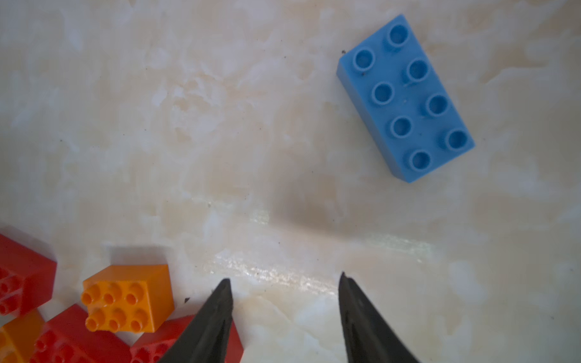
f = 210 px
Would you say the loose blue brick located at x=406, y=97 or the point at x=484, y=289 is farther from the camera?
The point at x=484, y=289
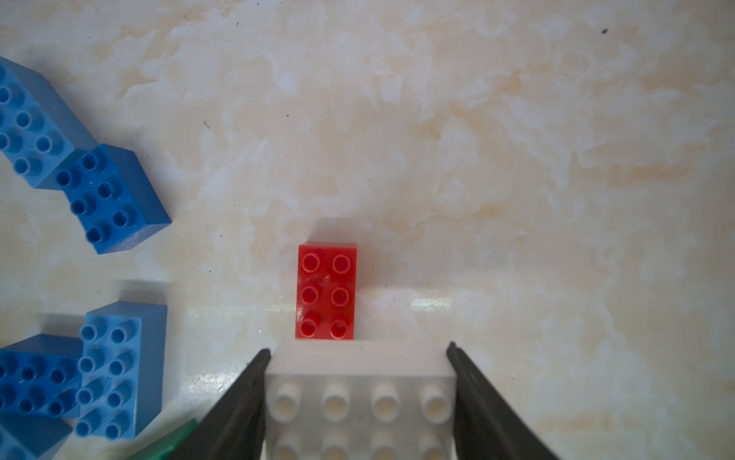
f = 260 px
Would you say the point at x=100, y=123 or the red brick located at x=326, y=292 is farther from the camera?
The point at x=100, y=123
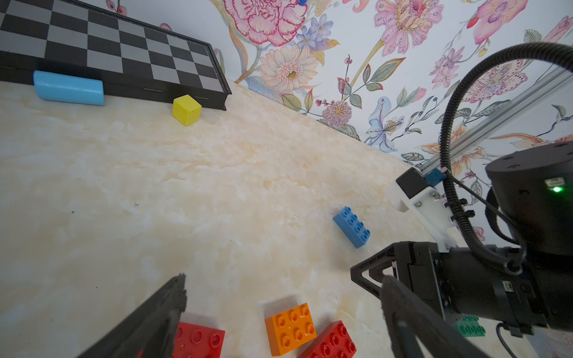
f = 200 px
Would you say the loose blue brick located at x=352, y=226 or the point at x=497, y=43 is farther from the camera?
The point at x=497, y=43
